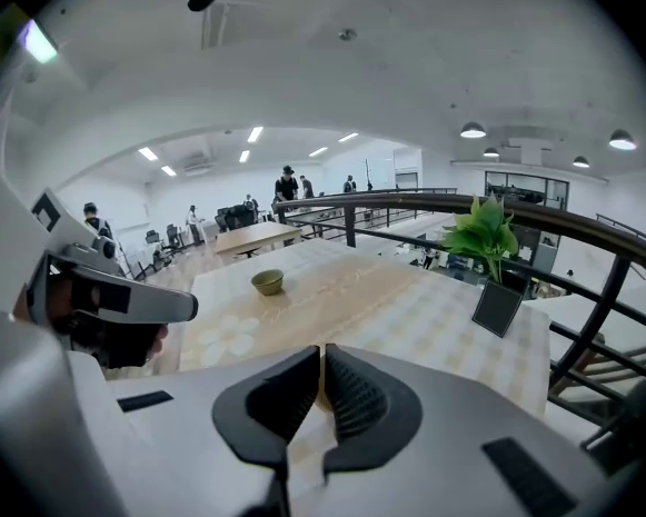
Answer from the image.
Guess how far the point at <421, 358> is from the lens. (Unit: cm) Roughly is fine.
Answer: approximately 27 cm
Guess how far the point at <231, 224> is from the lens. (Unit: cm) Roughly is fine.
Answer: approximately 283 cm
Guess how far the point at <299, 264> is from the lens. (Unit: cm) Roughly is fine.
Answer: approximately 78 cm
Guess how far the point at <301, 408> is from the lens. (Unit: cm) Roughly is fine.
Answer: approximately 8 cm
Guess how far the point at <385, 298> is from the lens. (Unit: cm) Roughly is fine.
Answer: approximately 47 cm
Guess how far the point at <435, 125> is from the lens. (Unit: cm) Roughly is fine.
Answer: approximately 320 cm
